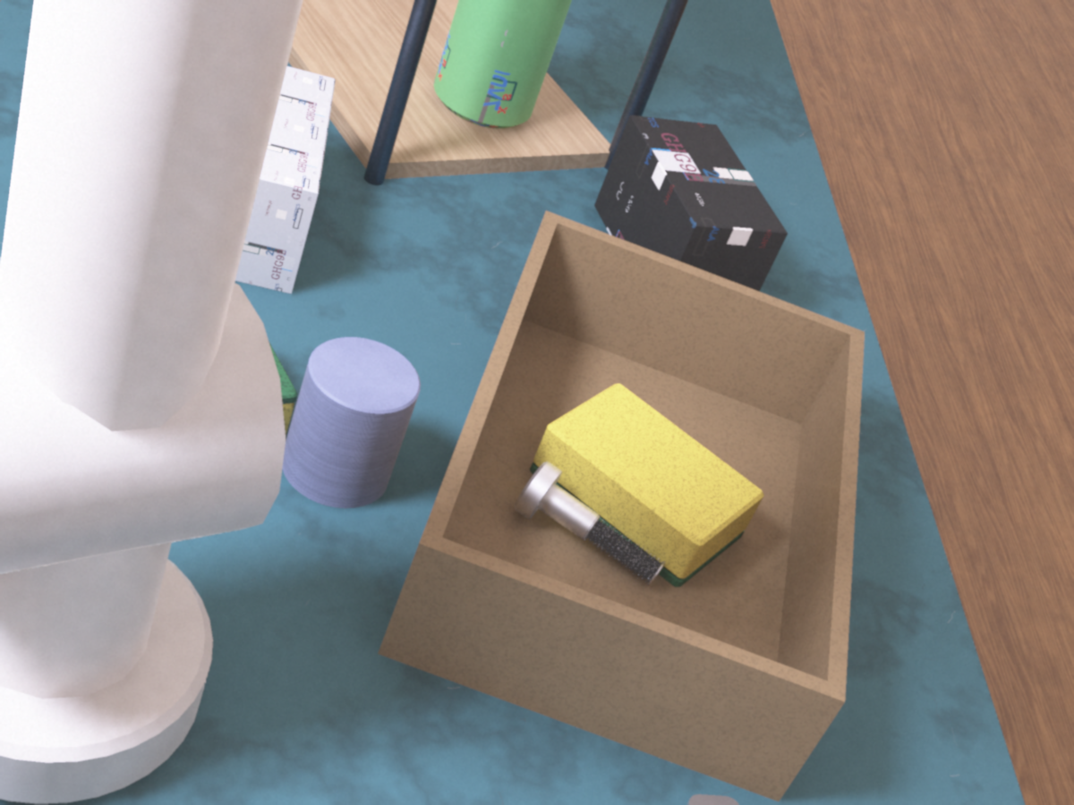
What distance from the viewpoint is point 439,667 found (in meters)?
0.75

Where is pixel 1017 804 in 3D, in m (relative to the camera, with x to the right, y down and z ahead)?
(0.239, 0.200, 0.808)

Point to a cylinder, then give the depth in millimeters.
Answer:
(349,421), 781 millimeters

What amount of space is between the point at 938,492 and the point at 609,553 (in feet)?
4.96

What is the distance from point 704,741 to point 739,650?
55 mm

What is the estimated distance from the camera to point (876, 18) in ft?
11.47

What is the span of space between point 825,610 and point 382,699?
0.21m

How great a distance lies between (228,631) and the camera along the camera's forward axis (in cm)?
73.8

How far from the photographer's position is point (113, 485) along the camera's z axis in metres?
0.56

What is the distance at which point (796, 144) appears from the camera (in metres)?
1.28

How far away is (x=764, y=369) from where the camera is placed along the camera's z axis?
97.3 cm

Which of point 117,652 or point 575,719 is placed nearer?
point 117,652

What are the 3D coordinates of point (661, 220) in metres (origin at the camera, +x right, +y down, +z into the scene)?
(0.079, -0.115, 1.027)

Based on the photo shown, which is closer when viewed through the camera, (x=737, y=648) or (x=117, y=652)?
(x=117, y=652)

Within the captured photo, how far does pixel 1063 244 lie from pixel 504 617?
8.070ft

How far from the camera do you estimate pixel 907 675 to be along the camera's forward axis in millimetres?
855

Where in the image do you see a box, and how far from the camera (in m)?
(689, 200), 1.008 m

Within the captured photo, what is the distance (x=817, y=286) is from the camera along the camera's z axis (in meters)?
1.13

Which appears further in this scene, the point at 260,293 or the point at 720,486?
the point at 260,293
